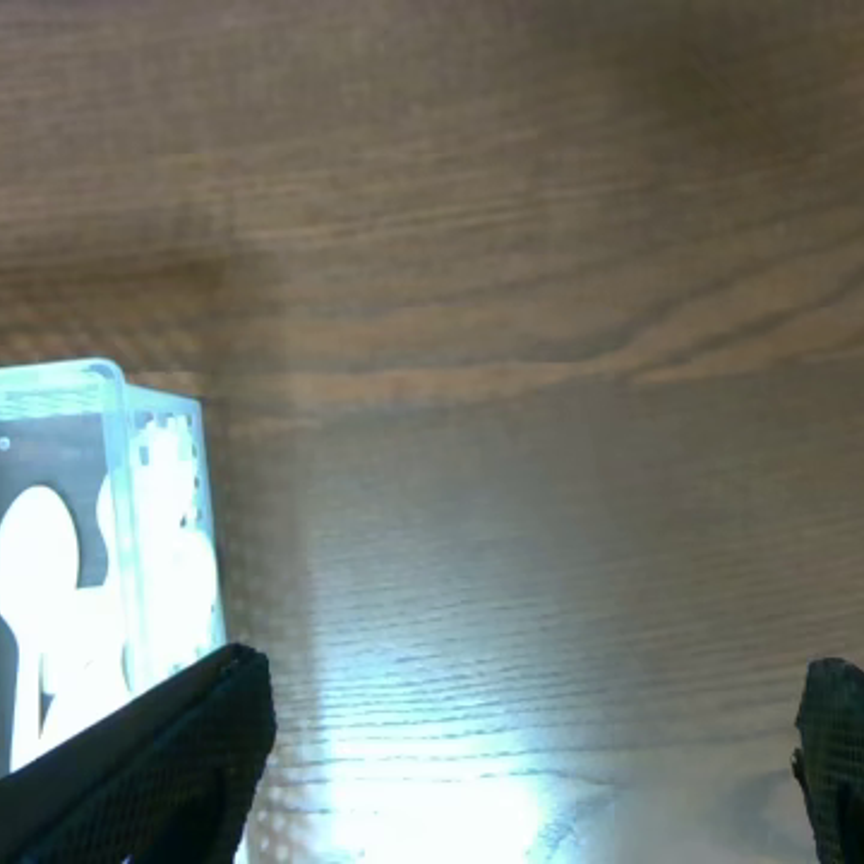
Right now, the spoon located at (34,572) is 0.332 m from the gripper tips.
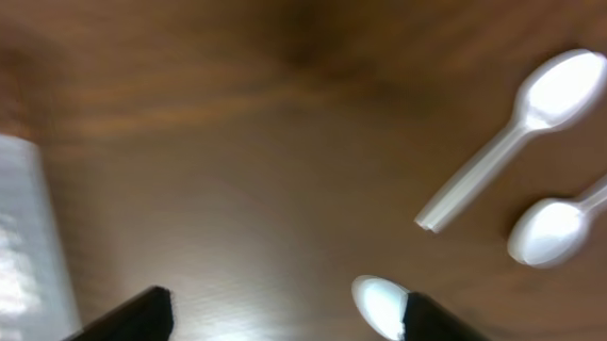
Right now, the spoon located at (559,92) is 0.282 m from the gripper tips.
